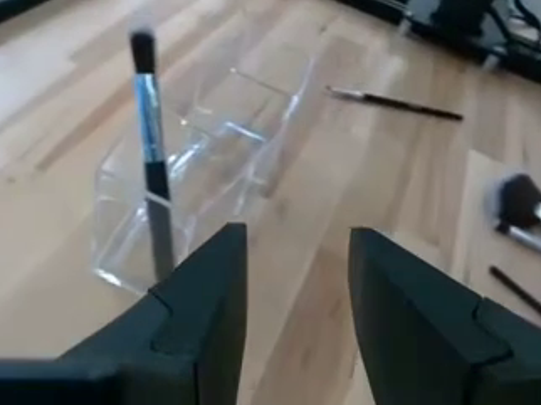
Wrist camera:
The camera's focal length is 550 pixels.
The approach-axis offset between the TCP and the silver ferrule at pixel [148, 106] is 0.18 metres.
